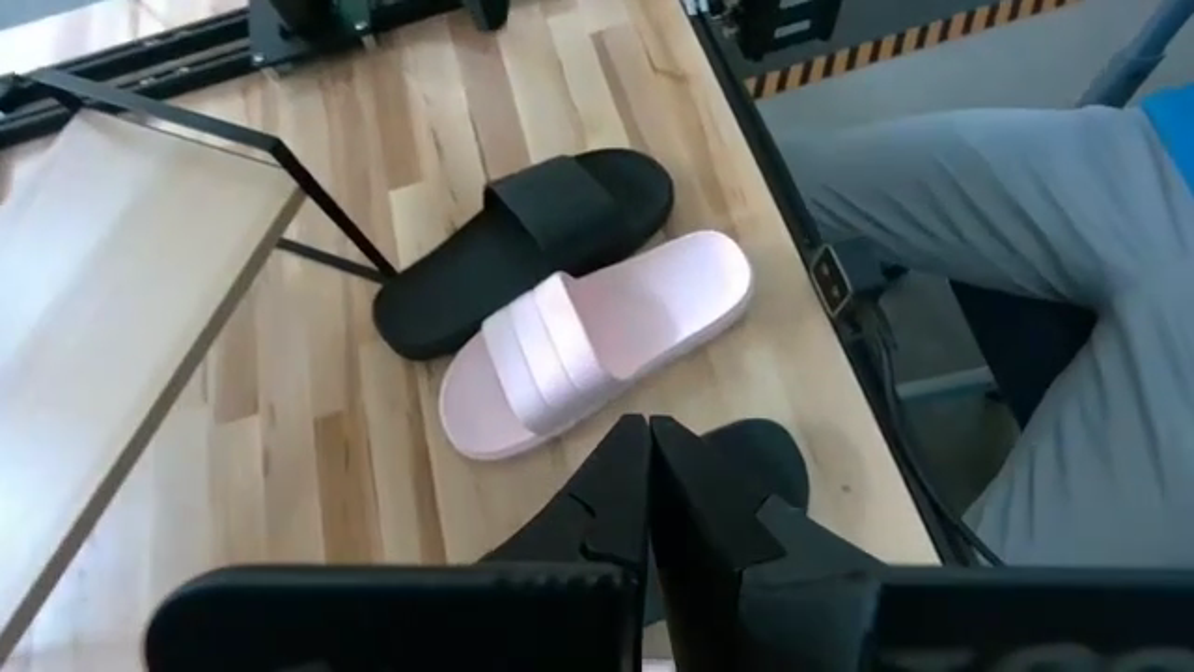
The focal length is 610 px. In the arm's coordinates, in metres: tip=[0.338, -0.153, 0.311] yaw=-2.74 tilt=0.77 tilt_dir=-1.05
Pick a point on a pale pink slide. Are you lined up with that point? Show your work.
Pale pink slide: pixel (603, 325)
Going straight down, the gripper lands at: (678, 565)
Error right in the image ≈ -0.046 m
Error up in the image ≈ 0.168 m
Image right, in the arm's axes = (cos(yaw), sin(yaw)) = (cos(-2.74), sin(-2.74)) = (-0.920, -0.391)
Image up, in the arm's axes = (-sin(yaw), cos(yaw)) = (0.391, -0.920)
Move = error right × image right + error up × image up = -0.046 × (-0.920, -0.391) + 0.168 × (0.391, -0.920) = (0.108, -0.137) m
Target = tip + move = (0.338, -0.153) + (0.108, -0.137) = (0.446, -0.290) m
Length of the move = √(0.108² + (-0.137)²) = 0.174 m
Lined up (within 0.02 m)? 0.174 ≥ 0.02, so no
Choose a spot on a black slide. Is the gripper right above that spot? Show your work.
Black slide: pixel (579, 208)
Going straight down, the gripper lands at: (678, 565)
Error right in the image ≈ -0.058 m
Error up in the image ≈ 0.246 m
Image right, in the arm's axes = (cos(yaw), sin(yaw)) = (cos(-2.74), sin(-2.74)) = (-0.920, -0.391)
Image up, in the arm's axes = (-sin(yaw), cos(yaw)) = (0.391, -0.920)
Move = error right × image right + error up × image up = -0.058 × (-0.920, -0.391) + 0.246 × (0.391, -0.920) = (0.150, -0.204) m
Target = tip + move = (0.338, -0.153) + (0.150, -0.204) = (0.488, -0.357) m
Length of the move = √(0.150² + (-0.204)²) = 0.253 m
Lined up (within 0.02 m)? 0.253 ≥ 0.02, so no
